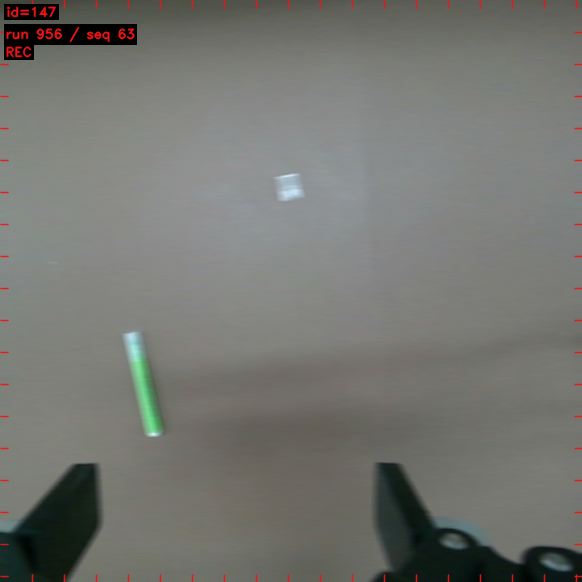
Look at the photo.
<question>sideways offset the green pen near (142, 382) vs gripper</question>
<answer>14.4 centimetres to the left.</answer>
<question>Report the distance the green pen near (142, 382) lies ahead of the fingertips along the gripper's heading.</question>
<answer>40.4 centimetres.</answer>
